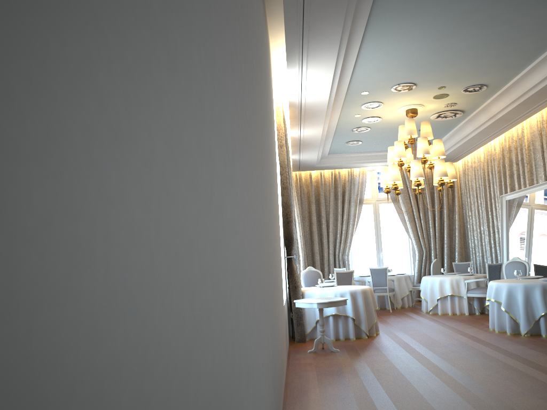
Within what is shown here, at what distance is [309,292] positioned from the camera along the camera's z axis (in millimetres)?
8230

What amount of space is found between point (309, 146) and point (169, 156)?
10.6m

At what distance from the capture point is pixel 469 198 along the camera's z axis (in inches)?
537

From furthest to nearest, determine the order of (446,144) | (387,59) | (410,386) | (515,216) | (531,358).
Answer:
(446,144) → (515,216) → (387,59) → (531,358) → (410,386)

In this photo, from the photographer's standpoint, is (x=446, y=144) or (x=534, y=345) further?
(x=446, y=144)

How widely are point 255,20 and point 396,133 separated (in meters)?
8.55

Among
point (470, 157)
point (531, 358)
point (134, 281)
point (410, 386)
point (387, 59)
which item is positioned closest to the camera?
point (134, 281)

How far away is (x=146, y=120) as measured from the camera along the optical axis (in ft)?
2.33

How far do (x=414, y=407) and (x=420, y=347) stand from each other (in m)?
2.86

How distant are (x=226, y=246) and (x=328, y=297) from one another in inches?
270

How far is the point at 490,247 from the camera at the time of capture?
12380 millimetres

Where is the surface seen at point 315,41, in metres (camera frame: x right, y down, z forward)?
(0.52, -2.03, 5.89)

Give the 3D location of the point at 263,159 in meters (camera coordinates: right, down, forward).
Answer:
(-0.08, -0.34, 3.61)

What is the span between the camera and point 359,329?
26.7 feet

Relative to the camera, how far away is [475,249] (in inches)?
522

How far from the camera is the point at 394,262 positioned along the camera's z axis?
20780 millimetres

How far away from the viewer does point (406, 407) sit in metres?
4.32

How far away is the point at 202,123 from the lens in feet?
3.80

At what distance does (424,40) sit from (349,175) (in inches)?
313

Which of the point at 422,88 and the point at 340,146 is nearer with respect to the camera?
the point at 422,88

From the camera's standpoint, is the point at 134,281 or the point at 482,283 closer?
the point at 134,281

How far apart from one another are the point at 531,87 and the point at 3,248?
926 centimetres

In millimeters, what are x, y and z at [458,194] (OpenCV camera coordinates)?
(5532, -327, 14157)
